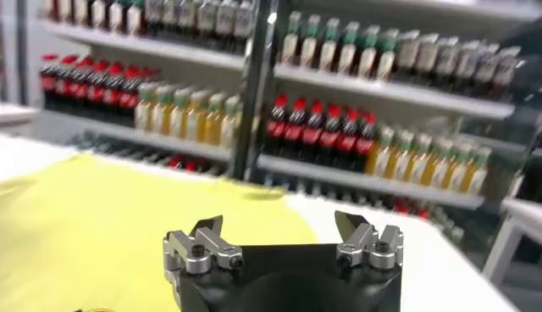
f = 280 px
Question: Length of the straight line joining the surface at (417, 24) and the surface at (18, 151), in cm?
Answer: 112.6

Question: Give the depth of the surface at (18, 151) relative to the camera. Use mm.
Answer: 454

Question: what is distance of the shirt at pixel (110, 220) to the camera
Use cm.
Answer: 33.4

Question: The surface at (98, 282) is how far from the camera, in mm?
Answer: 255

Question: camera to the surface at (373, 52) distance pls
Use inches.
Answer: 33.4

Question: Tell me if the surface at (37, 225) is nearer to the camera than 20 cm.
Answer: No.

